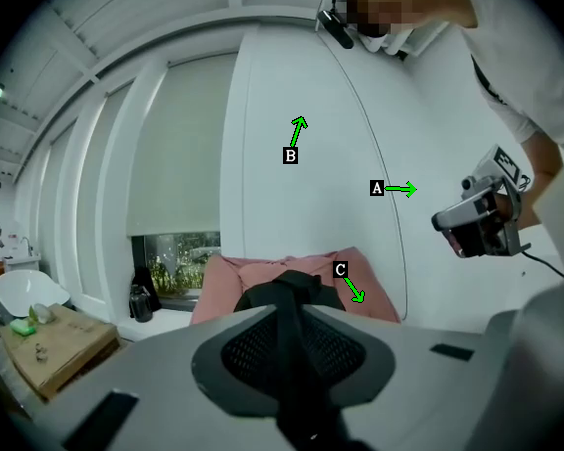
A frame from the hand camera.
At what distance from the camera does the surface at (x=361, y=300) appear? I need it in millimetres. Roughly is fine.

446

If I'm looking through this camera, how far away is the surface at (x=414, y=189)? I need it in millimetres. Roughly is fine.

667

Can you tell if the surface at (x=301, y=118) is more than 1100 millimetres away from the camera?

No.

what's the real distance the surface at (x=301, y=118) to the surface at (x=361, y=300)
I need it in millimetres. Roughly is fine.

856

